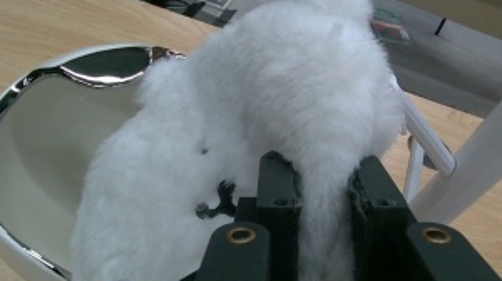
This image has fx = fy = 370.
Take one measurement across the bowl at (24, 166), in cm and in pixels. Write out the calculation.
Real size ≈ 10.0 cm
Edges: (3, 258), (102, 45)
Size in pixels = √((102 - 3)² + (258 - 45)²) = 235 px
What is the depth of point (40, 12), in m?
0.36
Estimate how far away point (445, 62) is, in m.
1.83
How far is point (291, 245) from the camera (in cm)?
7.7
